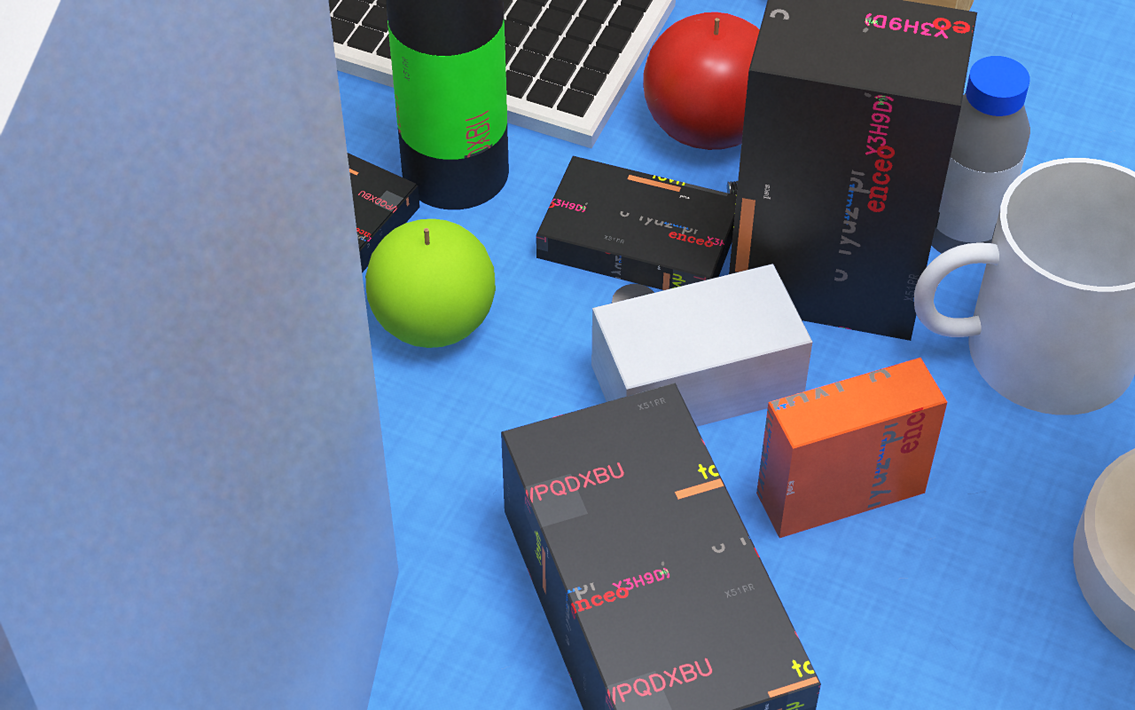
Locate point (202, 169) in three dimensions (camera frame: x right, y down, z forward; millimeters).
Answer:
(-100, -51, 547)

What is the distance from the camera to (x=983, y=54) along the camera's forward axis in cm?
118.0

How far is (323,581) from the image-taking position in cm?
77.7

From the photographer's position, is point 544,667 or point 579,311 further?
point 579,311

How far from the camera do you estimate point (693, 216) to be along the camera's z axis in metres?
1.072

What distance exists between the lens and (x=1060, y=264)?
105.0 centimetres

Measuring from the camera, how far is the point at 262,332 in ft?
2.081

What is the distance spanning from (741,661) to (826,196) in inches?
9.80

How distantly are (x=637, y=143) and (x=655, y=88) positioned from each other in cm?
4.8

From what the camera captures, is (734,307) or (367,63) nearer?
(734,307)

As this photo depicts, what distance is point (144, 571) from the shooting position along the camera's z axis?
53.4 cm

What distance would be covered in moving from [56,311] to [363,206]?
0.639 meters

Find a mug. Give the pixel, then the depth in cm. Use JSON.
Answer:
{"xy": [1040, 312], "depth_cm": 96.3}

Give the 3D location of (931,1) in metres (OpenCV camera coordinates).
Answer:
(0.208, -0.202, 1.143)

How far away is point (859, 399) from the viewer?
92.6 centimetres

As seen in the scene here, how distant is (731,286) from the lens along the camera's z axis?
1.005 metres

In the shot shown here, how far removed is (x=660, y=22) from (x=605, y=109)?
83 millimetres

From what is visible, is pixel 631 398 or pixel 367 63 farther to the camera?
pixel 367 63
